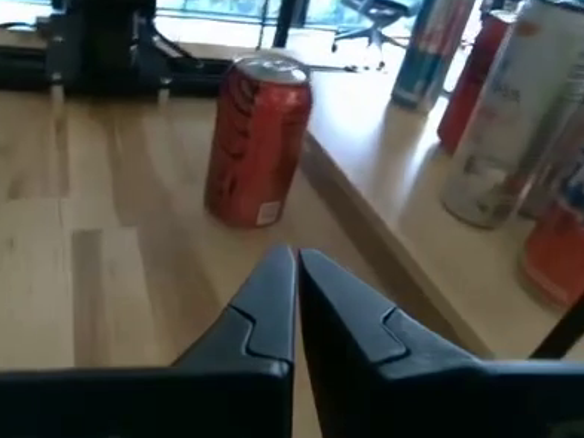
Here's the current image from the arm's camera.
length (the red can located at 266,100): 13.1 centimetres
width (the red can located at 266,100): 6.3 centimetres
